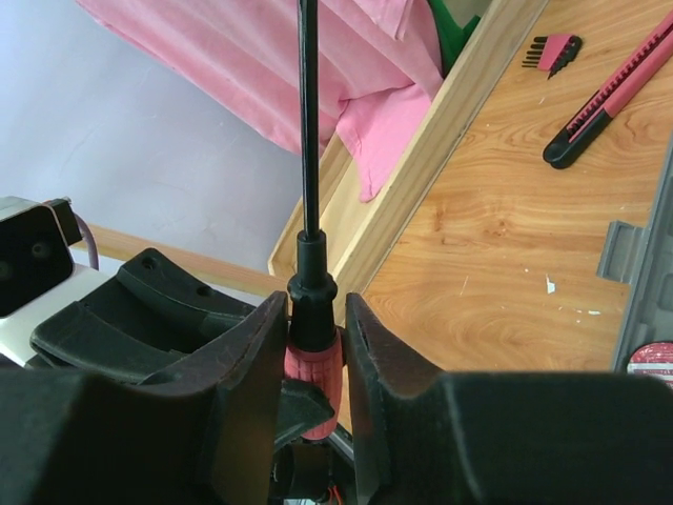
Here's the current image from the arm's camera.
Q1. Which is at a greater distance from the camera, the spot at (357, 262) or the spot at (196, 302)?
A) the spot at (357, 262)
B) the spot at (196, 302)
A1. A

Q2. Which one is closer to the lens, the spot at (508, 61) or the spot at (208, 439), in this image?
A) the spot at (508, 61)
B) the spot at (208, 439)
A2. B

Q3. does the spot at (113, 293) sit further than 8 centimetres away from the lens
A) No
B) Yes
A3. B

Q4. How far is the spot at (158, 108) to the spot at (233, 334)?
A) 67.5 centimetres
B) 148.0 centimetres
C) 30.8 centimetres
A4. A

